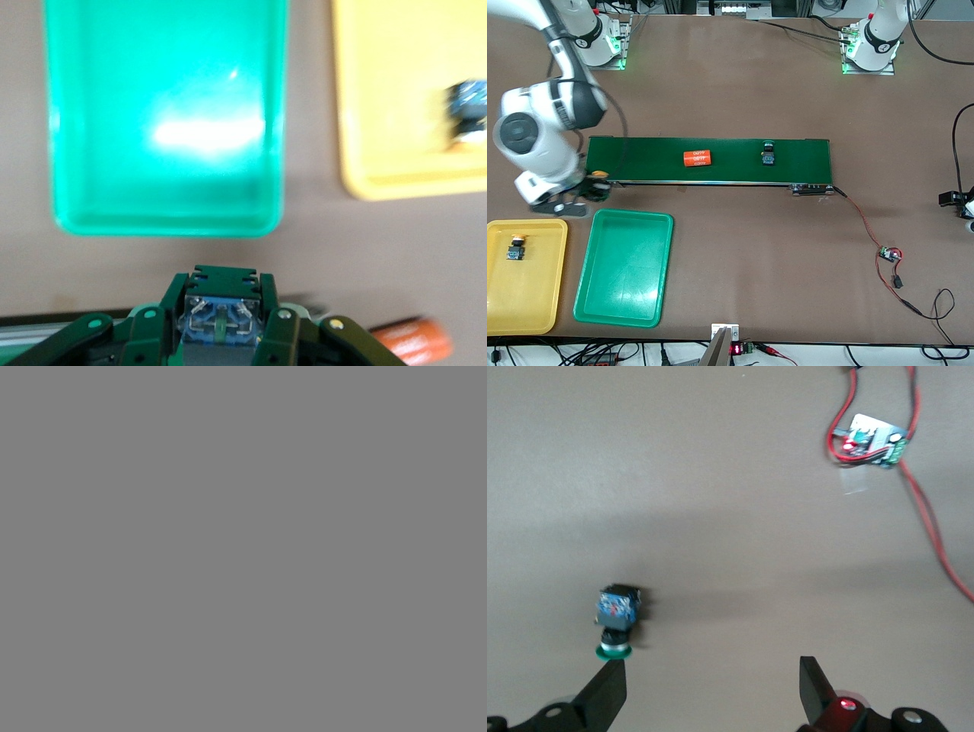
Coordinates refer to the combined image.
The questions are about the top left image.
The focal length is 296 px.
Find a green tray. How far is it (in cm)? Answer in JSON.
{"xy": [163, 114], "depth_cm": 34.0}
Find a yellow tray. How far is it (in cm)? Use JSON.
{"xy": [395, 100], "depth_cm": 34.8}
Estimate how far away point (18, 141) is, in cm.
33.6
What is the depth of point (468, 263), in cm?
37.4
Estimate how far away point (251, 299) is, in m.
0.125
